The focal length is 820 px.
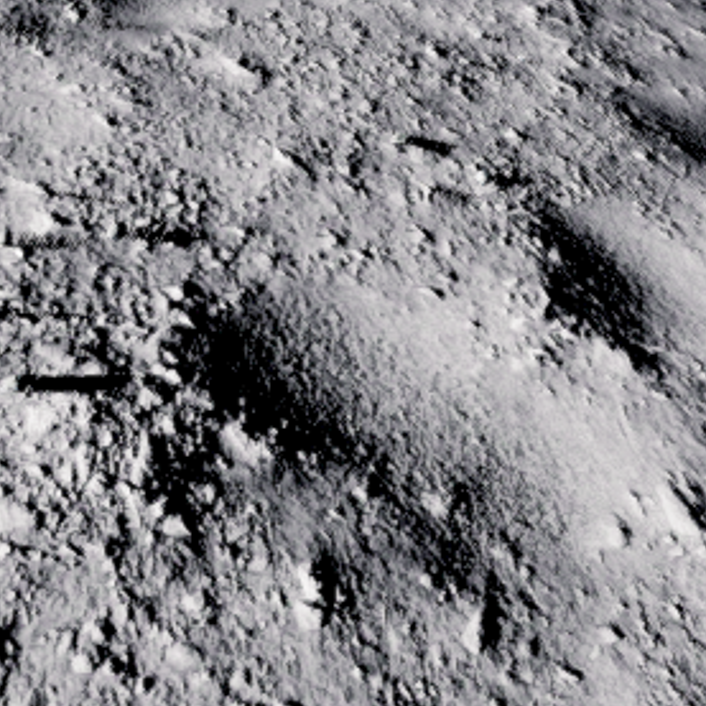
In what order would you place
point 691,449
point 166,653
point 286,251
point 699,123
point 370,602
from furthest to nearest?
point 699,123 > point 286,251 > point 691,449 > point 370,602 > point 166,653

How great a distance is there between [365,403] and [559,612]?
60 cm

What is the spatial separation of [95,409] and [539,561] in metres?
0.96

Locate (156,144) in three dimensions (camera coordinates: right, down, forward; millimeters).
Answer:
(-580, -639, 2456)

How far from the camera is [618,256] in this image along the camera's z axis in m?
2.46

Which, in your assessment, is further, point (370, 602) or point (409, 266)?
point (409, 266)

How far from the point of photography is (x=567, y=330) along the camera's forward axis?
7.19 ft

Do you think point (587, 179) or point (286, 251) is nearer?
point (286, 251)

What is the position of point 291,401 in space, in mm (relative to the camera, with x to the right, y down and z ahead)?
(-126, 94, 1882)

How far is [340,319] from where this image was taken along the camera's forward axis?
2079 millimetres

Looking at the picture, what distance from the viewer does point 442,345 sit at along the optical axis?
6.81ft

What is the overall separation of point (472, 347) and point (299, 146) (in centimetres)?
94

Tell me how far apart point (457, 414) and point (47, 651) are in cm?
93

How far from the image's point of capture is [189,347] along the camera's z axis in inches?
76.4

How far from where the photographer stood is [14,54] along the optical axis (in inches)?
105

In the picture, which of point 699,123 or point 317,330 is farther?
point 699,123

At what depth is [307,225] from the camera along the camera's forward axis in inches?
91.0

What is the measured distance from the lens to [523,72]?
3.24 metres

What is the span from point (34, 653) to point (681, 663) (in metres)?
1.14

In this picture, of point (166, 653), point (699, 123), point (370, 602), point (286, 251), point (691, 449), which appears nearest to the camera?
point (166, 653)

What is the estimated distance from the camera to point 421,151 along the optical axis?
268 centimetres

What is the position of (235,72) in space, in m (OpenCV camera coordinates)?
(-0.41, -1.00, 2.83)

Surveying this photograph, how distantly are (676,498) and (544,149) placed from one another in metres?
1.45
